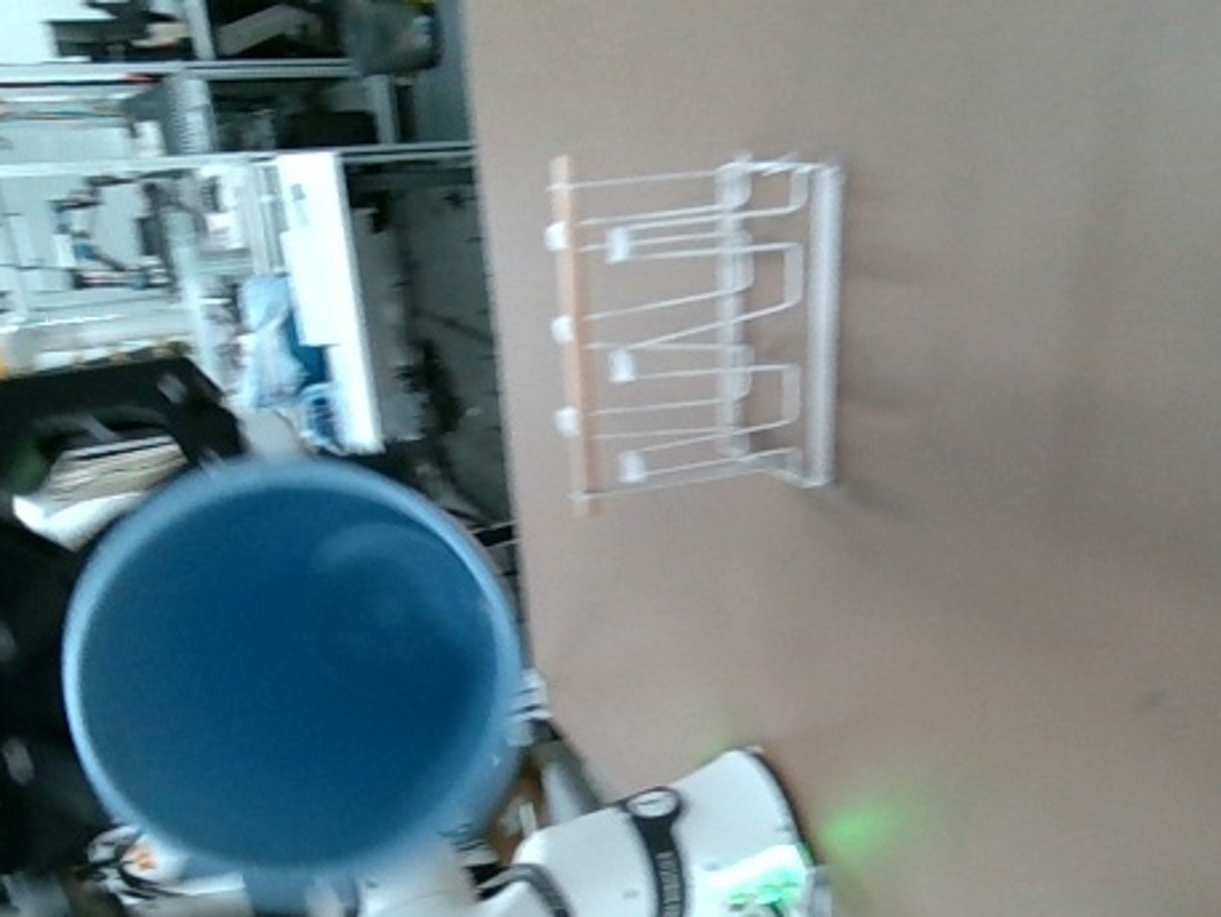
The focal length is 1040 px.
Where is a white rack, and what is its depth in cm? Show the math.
Location: (694, 331)
Edges: (694, 171), (694, 481)
Apparent size = 481 − 171 = 310 px
Actual size ≈ 27.6 cm
Depth = focal length × actual size / apparent size = 1040 × 27.6 / 310 = 92.6 cm
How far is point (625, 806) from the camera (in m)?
1.030
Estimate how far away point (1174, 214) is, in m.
0.504
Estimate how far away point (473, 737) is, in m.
0.190
